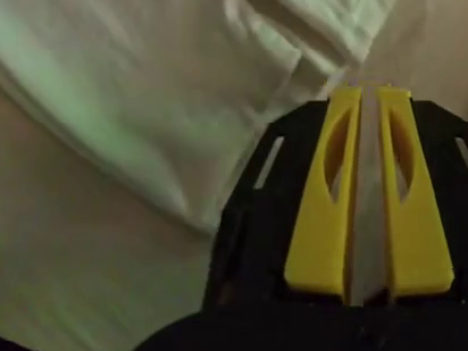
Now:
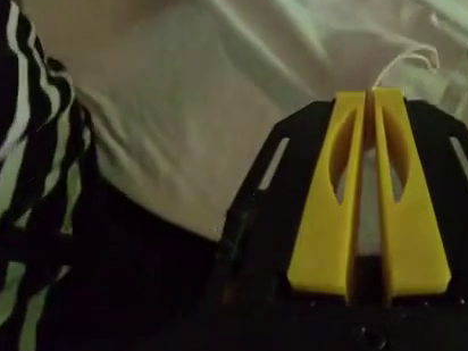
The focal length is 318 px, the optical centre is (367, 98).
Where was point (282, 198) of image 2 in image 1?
on the gripper
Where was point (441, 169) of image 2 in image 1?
on the gripper
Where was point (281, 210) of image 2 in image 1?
on the gripper
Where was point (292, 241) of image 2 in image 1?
on the gripper
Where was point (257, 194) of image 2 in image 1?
on the gripper
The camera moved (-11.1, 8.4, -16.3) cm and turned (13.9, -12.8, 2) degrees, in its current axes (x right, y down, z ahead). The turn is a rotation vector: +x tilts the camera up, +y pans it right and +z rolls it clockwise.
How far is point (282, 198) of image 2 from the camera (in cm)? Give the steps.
In image 1: it moves with the camera, so can't triangulate
Depth ≈ 7.6 cm
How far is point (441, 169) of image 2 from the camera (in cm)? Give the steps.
In image 1: it moves with the camera, so can't triangulate
Depth ≈ 8.4 cm
